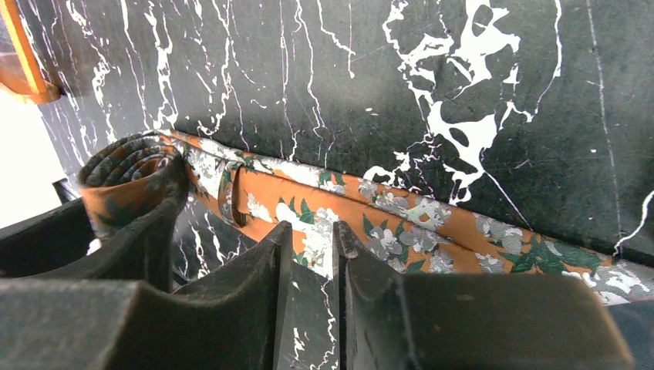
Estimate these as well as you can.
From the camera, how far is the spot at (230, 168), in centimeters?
Depth: 22.2 centimeters.
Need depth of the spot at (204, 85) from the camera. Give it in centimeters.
22.5 centimeters or so.
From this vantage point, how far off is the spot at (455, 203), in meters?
Depth: 0.149 meters.
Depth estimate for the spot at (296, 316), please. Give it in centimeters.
I'd say 27.4 centimeters.
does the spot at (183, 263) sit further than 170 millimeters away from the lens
Yep
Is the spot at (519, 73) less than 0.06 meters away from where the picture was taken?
Nope
